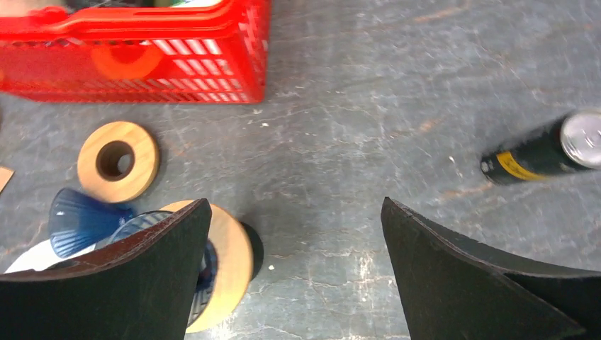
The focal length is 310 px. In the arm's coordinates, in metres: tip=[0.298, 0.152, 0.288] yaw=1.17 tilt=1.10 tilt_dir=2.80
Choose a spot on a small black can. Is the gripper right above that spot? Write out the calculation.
Small black can: at (555, 151)
Spot straight below the gripper: (322, 225)
Error right in the picture ≈ 0.222 m
Error up in the picture ≈ 0.058 m
Picture right, in the arm's axes = (cos(yaw), sin(yaw)) = (cos(1.17), sin(1.17)) = (0.390, 0.921)
Picture up, in the arm's axes = (-sin(yaw), cos(yaw)) = (-0.921, 0.390)
Move = error right * picture right + error up * picture up = 0.222 * (0.390, 0.921) + 0.058 * (-0.921, 0.390) = (0.033, 0.227) m
Target = tip + move = (0.298, 0.152) + (0.033, 0.227) = (0.331, 0.379) m
Length of the move = sqrt(0.033^2 + 0.227^2) = 0.229 m
Lined up (within 0.02 m)? 0.229 >= 0.02, so no
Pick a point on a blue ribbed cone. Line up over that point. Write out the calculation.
Blue ribbed cone: at (84, 219)
Spot straight below the gripper: (322, 225)
Error right in the picture ≈ -0.306 m
Error up in the picture ≈ 0.009 m
Picture right, in the arm's axes = (cos(yaw), sin(yaw)) = (cos(1.17), sin(1.17)) = (0.390, 0.921)
Picture up, in the arm's axes = (-sin(yaw), cos(yaw)) = (-0.921, 0.390)
Move = error right * picture right + error up * picture up = -0.306 * (0.390, 0.921) + 0.009 * (-0.921, 0.390) = (-0.128, -0.278) m
Target = tip + move = (0.298, 0.152) + (-0.128, -0.278) = (0.170, -0.126) m
Length of the move = sqrt((-0.128)^2 + (-0.278)^2) = 0.306 m
Lined up to begin with (within 0.02 m)? 0.306 >= 0.02, so no
